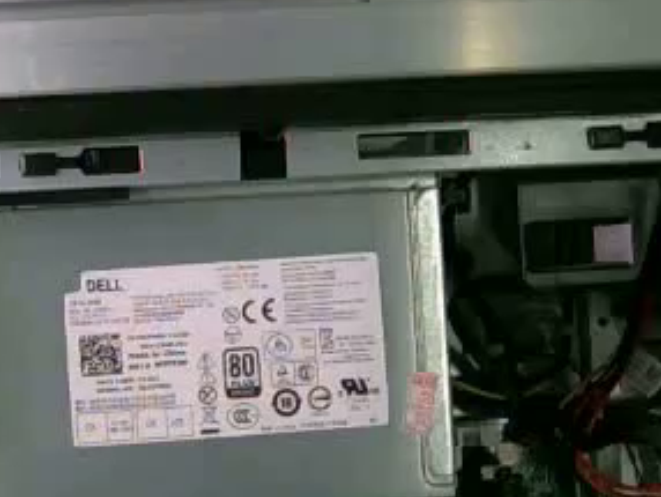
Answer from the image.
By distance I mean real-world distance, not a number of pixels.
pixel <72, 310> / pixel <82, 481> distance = 0.041 meters
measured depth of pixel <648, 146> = 0.232 meters
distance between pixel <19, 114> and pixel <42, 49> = 0.180 meters
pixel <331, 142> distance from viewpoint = 0.218 meters
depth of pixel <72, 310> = 0.215 meters
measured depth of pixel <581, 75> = 0.230 meters
